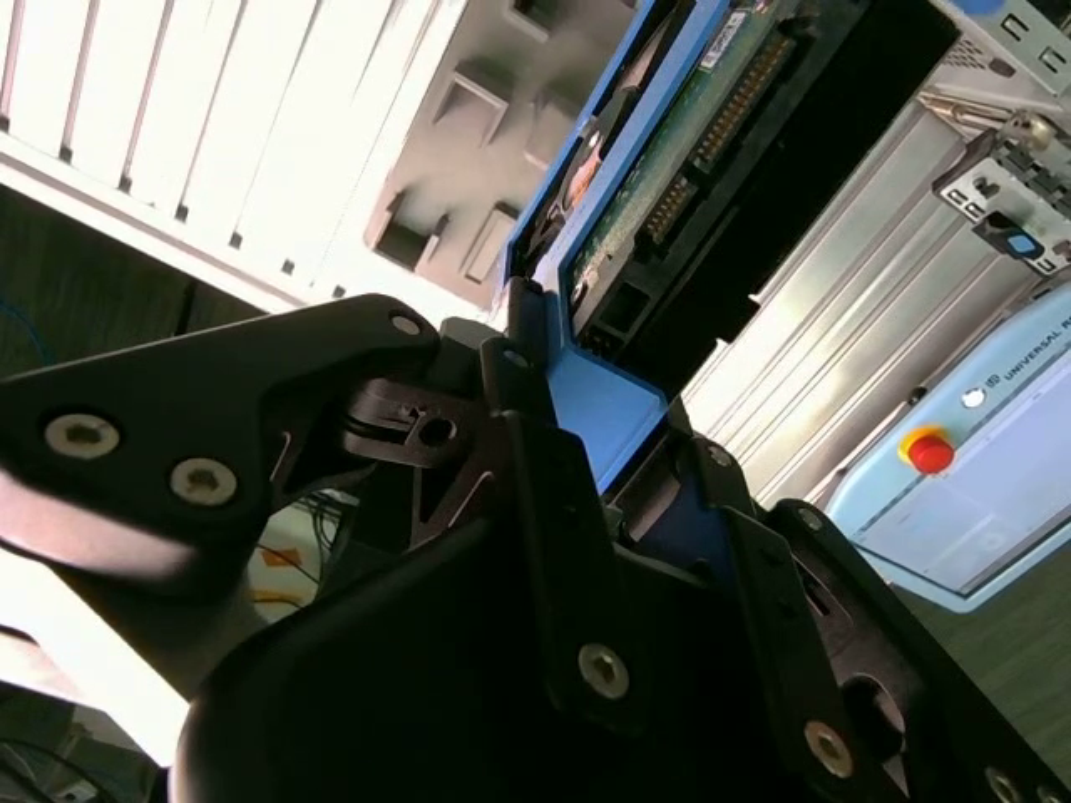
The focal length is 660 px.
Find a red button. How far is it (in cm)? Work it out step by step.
Pixel: (927, 447)
Edge pixels: (909, 432), (946, 468)
Size in pixels = sqrt((946 - 909)^2 + (468 - 432)^2) = 52 px
Real size ≈ 3.6 cm
Depth = focal length * real size / size in pixels = 660 * 3.6 / 52 = 45.7 cm
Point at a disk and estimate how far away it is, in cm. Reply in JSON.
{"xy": [670, 151], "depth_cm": 13.1}
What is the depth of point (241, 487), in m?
0.071
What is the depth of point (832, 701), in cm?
7.9
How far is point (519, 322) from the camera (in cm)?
14.0
